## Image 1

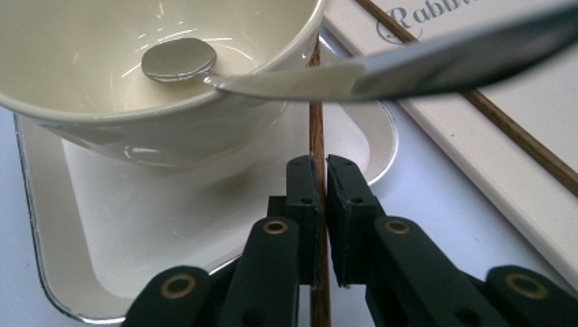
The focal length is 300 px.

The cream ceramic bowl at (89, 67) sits thirteen centimetres from the camera.
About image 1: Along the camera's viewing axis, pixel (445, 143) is fourteen centimetres out.
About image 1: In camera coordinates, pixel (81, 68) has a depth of thirteen centimetres.
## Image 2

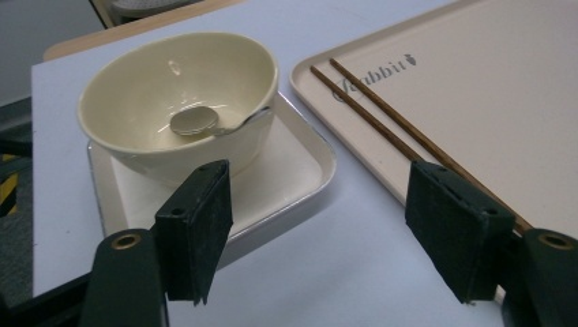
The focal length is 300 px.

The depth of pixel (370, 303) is sixteen centimetres.
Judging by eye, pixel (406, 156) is twenty-one centimetres from the camera.
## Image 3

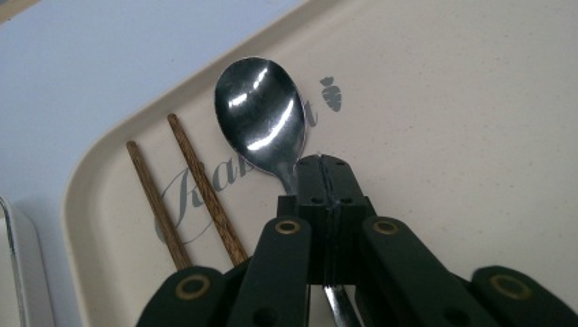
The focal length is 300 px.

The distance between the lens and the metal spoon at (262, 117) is twelve centimetres.
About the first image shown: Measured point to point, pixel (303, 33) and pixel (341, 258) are six centimetres apart.
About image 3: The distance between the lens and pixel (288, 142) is twelve centimetres.
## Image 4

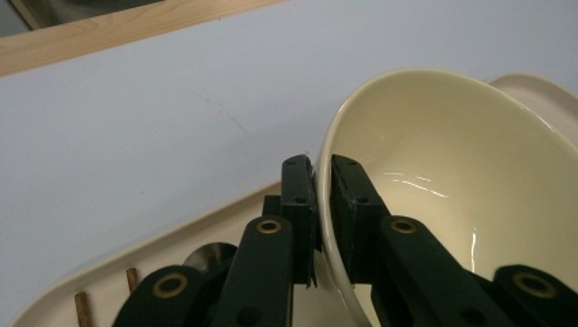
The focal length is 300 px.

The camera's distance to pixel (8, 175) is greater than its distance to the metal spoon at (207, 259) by six centimetres.
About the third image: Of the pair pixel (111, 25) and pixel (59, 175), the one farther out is pixel (111, 25).
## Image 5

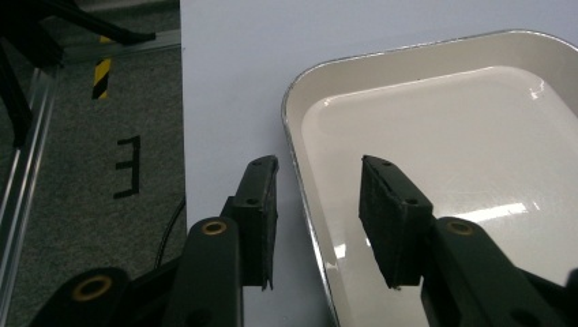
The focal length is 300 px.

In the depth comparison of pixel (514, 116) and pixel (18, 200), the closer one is pixel (514, 116).
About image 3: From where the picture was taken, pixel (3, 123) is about eighteen centimetres away.
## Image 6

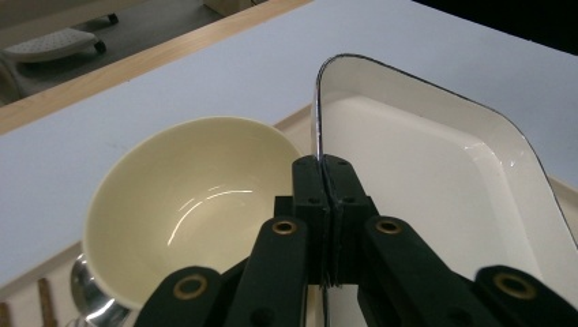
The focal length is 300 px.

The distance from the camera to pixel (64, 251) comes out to twenty centimetres.
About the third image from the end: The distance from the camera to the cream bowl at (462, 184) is fourteen centimetres.
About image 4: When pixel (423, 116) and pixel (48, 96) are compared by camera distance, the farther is pixel (48, 96).
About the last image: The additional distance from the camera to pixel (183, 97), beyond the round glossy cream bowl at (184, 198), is ten centimetres.
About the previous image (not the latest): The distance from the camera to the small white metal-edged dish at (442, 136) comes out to fourteen centimetres.
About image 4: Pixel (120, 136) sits twenty centimetres from the camera.
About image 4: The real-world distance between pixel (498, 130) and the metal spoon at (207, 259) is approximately thirteen centimetres.
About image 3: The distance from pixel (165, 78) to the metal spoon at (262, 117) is eight centimetres.
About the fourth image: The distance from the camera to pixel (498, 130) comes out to twelve centimetres.
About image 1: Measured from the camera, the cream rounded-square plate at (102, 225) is thirteen centimetres away.
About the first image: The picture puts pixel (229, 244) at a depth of twelve centimetres.
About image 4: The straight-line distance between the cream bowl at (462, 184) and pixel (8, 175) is twenty-six centimetres.
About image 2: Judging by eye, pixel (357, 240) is eighteen centimetres from the camera.
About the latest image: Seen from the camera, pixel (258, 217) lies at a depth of twenty-two centimetres.
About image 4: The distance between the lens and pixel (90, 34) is twenty-nine centimetres.
